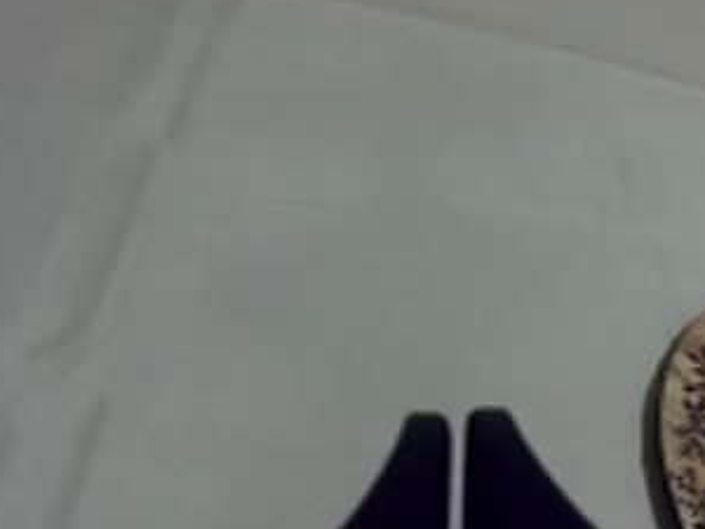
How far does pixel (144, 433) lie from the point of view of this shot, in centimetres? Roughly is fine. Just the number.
33
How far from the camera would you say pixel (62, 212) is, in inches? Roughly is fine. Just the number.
17
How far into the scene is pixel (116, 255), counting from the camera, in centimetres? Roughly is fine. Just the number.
41
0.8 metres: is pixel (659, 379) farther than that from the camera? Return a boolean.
false
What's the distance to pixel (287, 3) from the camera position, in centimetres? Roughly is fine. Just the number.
64
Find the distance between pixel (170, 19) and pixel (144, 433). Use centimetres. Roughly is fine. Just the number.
34
